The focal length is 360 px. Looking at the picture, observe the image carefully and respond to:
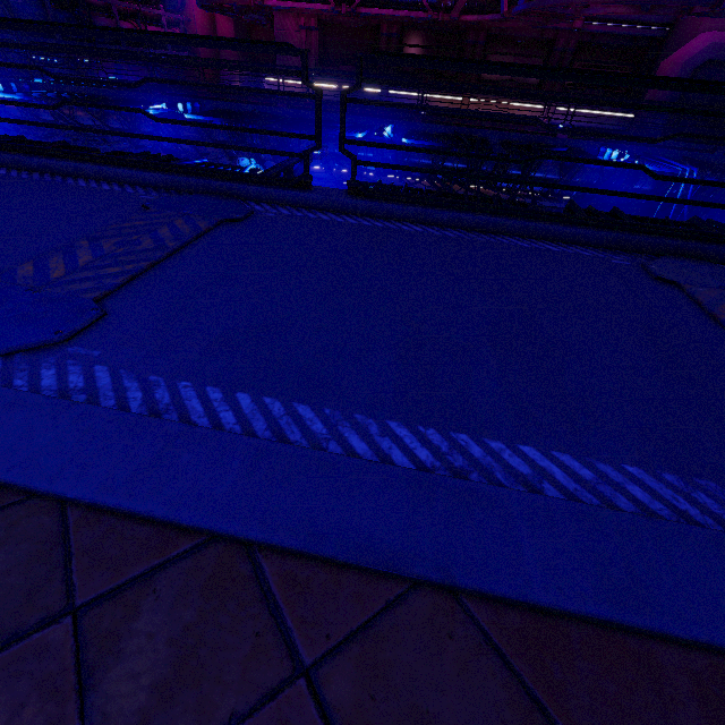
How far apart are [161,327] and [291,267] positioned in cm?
112

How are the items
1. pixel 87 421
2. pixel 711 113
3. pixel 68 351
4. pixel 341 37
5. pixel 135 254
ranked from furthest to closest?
pixel 341 37, pixel 711 113, pixel 135 254, pixel 68 351, pixel 87 421

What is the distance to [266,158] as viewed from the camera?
17.2 meters

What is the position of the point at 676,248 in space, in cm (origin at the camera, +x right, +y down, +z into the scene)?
(323, -117, 373)

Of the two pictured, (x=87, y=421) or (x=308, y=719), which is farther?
(x=87, y=421)

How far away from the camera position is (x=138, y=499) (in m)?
1.16

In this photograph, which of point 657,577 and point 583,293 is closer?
point 657,577

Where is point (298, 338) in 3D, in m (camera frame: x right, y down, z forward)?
(-0.38, -0.14, 2.15)

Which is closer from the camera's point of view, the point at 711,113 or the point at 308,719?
the point at 308,719

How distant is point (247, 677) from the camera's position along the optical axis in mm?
870

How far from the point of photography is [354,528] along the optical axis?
113 centimetres

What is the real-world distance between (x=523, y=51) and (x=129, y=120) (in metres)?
21.8

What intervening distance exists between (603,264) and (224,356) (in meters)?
3.50

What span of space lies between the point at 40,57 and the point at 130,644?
45.3 m

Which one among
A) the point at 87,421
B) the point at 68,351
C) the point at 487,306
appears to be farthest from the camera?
the point at 487,306

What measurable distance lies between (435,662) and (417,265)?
2.72 m

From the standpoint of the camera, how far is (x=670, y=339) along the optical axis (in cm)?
246

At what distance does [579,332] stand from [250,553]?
2.38 meters

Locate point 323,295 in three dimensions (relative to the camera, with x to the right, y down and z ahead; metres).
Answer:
(-0.28, -0.48, 2.58)

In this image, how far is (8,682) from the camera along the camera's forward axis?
2.73ft

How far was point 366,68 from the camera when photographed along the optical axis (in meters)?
23.0

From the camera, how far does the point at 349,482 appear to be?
1262 mm

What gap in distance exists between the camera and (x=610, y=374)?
2.10m
